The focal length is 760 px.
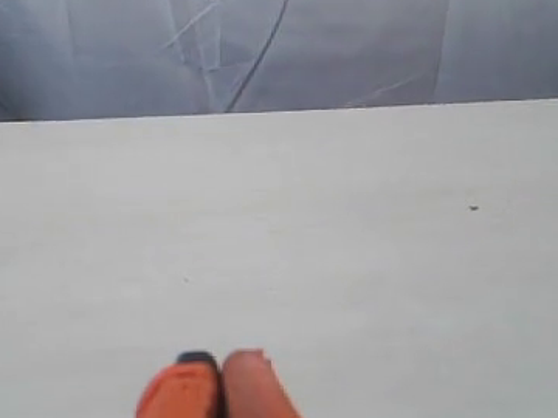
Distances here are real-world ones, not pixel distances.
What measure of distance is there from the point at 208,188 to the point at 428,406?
0.252 metres

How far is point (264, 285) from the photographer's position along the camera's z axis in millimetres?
469

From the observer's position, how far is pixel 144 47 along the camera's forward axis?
0.804 m

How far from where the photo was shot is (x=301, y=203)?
0.561 m

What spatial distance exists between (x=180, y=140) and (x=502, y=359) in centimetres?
33.3

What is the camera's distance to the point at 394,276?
48.5cm

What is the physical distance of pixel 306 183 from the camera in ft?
1.928

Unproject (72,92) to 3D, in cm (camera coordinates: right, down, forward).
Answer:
(-22.9, -13.0, 82.8)

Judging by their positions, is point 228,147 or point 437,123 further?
point 437,123

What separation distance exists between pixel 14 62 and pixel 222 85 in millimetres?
232

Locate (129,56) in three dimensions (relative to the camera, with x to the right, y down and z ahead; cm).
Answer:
(-16.1, -16.4, 80.9)

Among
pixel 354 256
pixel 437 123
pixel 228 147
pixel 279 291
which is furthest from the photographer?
pixel 437 123

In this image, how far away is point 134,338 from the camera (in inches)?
16.49

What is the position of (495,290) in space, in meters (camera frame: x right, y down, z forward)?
(0.131, 0.049, 0.480)

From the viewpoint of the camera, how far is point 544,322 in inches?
17.87

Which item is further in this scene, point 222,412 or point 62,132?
point 62,132

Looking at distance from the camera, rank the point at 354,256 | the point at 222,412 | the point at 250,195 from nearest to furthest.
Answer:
the point at 222,412 < the point at 354,256 < the point at 250,195

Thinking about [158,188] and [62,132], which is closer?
[158,188]

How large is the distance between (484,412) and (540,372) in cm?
4.8

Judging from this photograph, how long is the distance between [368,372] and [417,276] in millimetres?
99

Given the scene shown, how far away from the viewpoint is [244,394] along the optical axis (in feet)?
0.327

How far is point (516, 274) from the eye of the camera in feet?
1.623

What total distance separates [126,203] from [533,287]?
27.8cm
